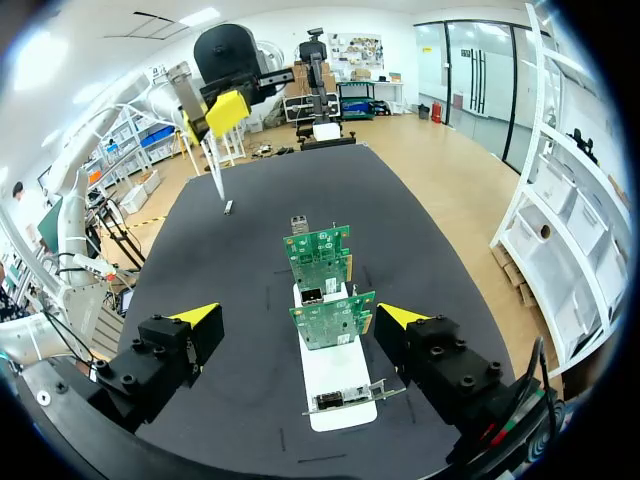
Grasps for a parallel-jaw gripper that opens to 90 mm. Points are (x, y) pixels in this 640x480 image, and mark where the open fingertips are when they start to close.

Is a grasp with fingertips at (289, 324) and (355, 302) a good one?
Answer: No

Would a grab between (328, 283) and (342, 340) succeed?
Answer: Yes

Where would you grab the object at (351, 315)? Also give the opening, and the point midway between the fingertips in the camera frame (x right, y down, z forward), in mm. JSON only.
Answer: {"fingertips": [[282, 322], [381, 307]], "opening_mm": 86, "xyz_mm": [22, 70, 166]}

